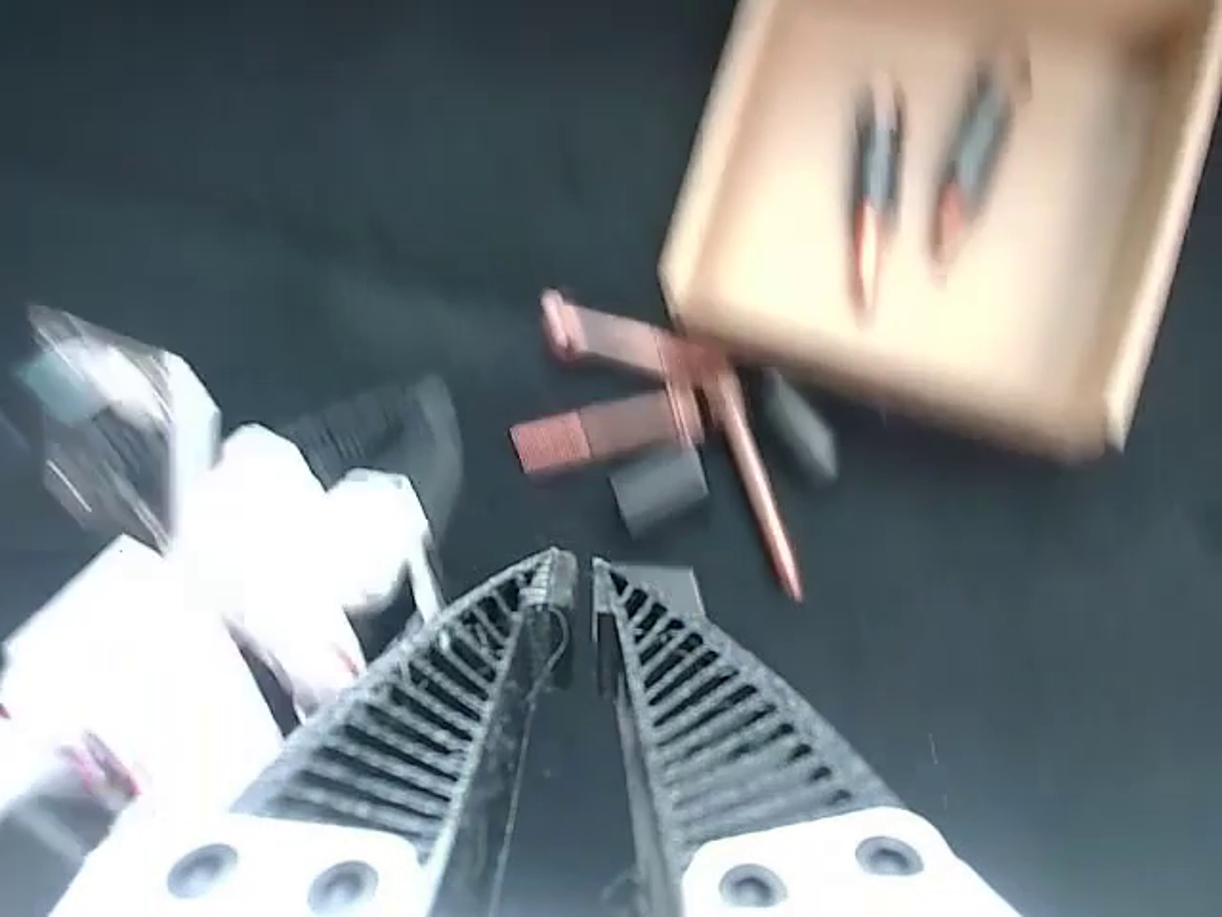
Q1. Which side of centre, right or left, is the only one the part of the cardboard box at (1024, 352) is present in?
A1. right

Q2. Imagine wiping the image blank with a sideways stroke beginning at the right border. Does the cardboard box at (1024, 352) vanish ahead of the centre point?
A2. yes

